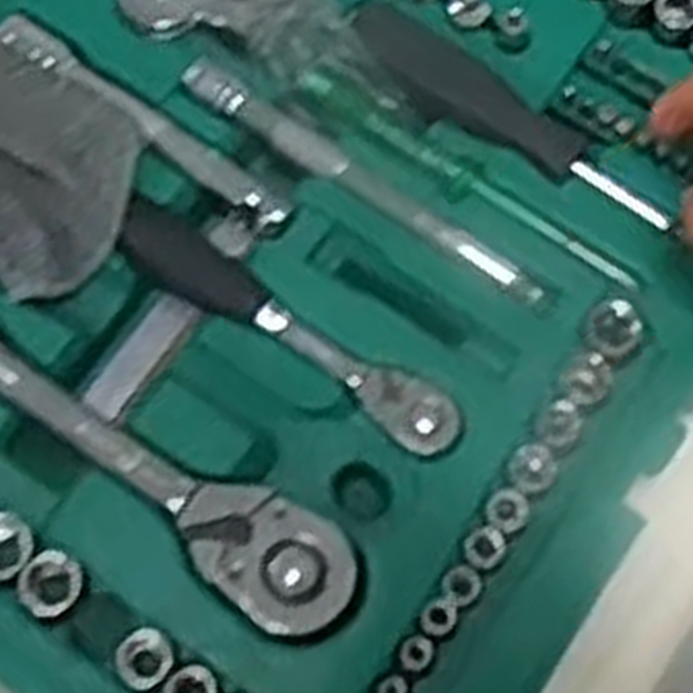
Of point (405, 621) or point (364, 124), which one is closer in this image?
point (405, 621)

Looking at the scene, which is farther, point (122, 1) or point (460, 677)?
point (122, 1)

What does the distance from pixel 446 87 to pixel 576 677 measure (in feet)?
0.712

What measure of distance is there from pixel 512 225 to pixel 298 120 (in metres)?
0.088

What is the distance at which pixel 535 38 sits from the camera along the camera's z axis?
0.562 metres

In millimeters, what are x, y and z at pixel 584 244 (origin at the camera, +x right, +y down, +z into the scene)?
(84, -36, 533)

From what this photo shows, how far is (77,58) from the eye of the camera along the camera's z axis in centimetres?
54.8

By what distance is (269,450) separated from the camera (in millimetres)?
512

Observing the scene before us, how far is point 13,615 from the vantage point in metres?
0.485

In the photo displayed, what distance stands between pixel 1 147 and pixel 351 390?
0.481ft

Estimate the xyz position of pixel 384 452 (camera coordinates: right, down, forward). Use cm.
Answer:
(1.3, 3.6, 51.6)

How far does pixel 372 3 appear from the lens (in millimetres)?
562

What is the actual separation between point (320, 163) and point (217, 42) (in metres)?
0.061

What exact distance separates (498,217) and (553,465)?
9.1cm

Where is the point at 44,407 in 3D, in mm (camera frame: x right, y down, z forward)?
(-102, 21, 513)

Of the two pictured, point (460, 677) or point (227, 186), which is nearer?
point (460, 677)

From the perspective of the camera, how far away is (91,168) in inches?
20.53

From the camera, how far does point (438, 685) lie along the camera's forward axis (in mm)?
488

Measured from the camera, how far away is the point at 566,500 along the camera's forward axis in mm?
505

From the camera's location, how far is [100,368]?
0.527 meters

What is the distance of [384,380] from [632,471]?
0.089 meters
